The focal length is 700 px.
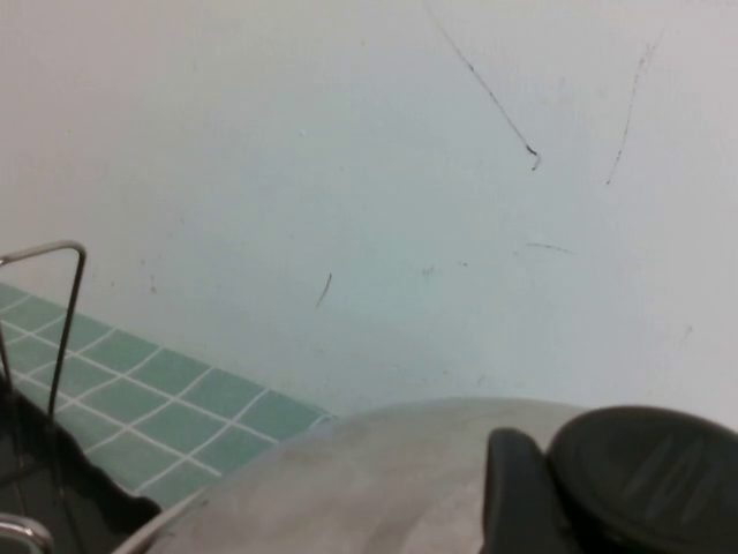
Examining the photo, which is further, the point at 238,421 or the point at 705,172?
the point at 238,421

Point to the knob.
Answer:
(647, 462)

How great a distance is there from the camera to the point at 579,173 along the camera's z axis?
1.114 ft

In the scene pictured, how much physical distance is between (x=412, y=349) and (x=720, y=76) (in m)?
0.221

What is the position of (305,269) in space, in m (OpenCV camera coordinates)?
(-0.041, -0.015, 0.460)

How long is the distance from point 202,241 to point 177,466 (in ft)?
0.556

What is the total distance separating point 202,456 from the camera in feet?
1.371

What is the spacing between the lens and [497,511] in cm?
8.9

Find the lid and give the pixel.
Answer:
(356, 486)

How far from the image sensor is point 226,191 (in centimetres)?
47.1

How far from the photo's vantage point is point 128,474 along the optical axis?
15.65 inches

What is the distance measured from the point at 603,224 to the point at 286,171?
194 millimetres

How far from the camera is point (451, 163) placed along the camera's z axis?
37.0 cm

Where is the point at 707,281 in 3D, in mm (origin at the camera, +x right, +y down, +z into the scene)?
(159, -5, 330)

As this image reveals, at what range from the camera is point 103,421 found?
436 millimetres

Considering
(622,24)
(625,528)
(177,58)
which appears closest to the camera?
(625,528)

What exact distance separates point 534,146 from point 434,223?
0.232 feet

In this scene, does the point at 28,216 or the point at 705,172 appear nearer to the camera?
the point at 705,172

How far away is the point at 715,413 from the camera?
35.3 centimetres
